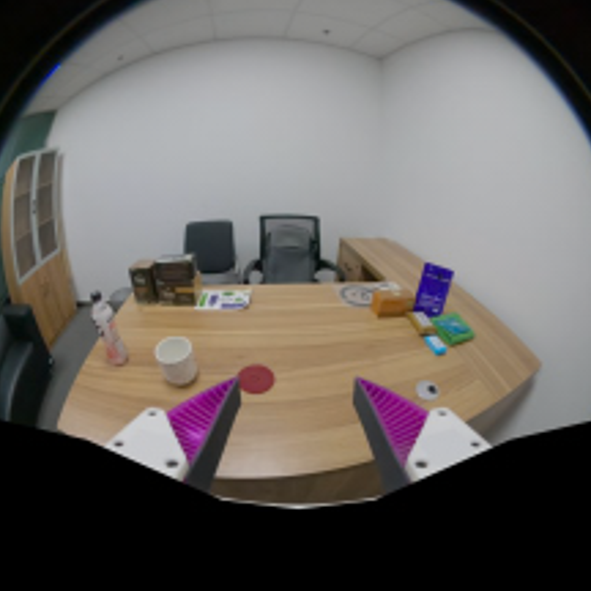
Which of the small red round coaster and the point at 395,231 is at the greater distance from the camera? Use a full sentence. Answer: Comparing the small red round coaster with the point at 395,231, the object at greater depth is the point at 395,231.
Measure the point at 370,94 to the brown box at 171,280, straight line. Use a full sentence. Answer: The actual distance between the point at 370,94 and the brown box at 171,280 is close to 86.4 inches.
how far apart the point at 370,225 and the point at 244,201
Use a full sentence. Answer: As the crow flies, the point at 370,225 to the point at 244,201 is 45.3 inches.
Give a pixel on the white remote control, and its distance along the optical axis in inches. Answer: I can't spot any white remote control.
